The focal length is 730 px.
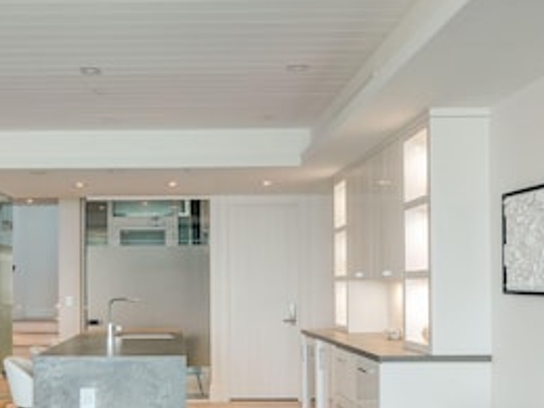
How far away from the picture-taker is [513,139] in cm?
431

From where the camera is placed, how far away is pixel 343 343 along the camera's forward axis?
5.33 meters

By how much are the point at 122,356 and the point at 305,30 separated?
6.83ft

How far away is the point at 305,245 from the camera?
8.49 m

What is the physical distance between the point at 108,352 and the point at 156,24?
6.56 ft

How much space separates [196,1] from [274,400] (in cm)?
576

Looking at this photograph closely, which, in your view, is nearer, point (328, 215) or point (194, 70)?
point (194, 70)

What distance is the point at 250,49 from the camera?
13.7 feet

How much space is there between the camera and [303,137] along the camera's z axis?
21.0 feet

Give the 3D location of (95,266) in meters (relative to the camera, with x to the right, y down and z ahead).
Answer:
(-2.10, 0.73, 8.43)

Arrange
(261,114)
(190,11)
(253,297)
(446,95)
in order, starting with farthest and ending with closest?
(253,297) > (261,114) > (446,95) > (190,11)

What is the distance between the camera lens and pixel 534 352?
3949 mm

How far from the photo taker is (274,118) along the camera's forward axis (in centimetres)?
596

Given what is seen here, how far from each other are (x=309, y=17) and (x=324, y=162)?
2698mm

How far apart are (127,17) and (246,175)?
3.34 metres

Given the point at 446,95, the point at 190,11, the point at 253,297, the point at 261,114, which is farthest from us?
the point at 253,297

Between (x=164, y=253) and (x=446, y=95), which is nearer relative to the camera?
(x=446, y=95)

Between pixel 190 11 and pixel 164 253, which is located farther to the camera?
pixel 164 253

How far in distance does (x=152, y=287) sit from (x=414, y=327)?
4.11 meters

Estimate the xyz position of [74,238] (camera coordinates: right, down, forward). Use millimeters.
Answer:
(-2319, 402, 8328)

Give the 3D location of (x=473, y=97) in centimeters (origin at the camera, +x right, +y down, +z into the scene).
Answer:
(109, -57, 435)

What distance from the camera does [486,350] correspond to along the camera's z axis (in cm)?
450

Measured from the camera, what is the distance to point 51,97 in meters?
4.95
